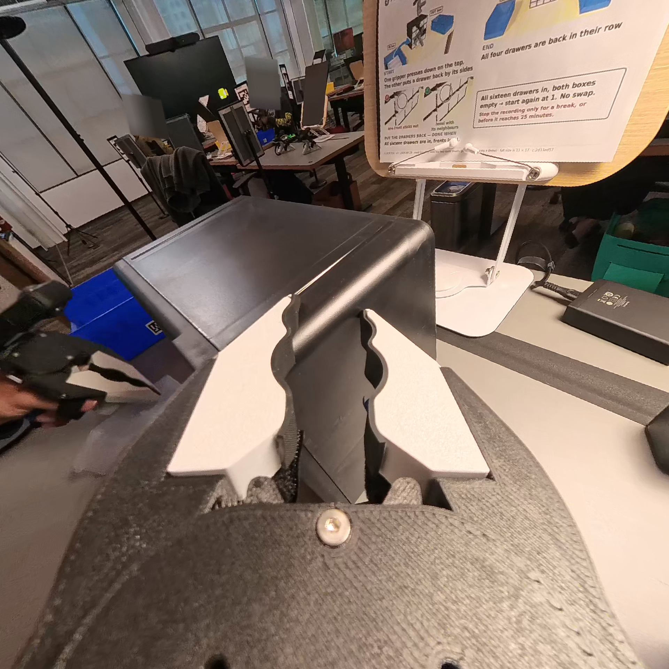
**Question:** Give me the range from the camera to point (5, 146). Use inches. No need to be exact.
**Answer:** 181

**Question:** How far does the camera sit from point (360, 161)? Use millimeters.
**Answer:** 3973

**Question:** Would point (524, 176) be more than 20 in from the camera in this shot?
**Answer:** no

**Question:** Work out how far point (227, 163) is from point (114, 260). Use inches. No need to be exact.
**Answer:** 94

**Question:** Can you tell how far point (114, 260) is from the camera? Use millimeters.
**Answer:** 3902

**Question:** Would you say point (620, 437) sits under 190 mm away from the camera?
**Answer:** no

